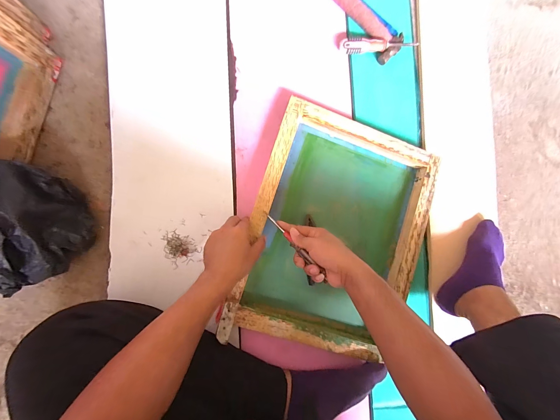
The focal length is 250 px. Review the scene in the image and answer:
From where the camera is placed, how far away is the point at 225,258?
1.359 feet

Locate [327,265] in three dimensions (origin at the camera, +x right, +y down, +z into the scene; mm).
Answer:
(78, 91, 417)

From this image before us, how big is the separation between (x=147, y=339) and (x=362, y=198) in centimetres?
48.0

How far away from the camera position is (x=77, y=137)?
1.576 feet

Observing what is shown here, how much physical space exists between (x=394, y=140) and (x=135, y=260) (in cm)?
58.9

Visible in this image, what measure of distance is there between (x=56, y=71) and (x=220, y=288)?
0.508 meters

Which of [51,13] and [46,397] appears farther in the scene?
[51,13]

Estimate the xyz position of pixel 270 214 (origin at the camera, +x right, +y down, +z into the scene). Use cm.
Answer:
(-1.9, 0.9, 52.4)

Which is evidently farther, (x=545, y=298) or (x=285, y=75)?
(x=545, y=298)

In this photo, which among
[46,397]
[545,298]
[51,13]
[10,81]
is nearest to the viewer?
[46,397]

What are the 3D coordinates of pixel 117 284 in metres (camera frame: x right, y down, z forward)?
(-0.306, 0.140, 0.479)

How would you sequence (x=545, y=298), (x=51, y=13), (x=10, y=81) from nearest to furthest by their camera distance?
(x=10, y=81) < (x=51, y=13) < (x=545, y=298)

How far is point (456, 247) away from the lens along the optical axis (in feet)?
1.905

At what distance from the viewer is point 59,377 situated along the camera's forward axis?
0.353 m

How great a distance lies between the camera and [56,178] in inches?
17.12

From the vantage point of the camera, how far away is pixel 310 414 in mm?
464

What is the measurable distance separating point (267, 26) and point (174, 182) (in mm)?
400

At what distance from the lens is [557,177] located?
0.665m

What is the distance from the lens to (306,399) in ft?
1.564

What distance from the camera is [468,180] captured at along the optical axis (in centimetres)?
69.3

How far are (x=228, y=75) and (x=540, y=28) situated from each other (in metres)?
0.845

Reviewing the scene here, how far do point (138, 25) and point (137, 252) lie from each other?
0.454 metres

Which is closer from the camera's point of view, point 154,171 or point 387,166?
point 154,171
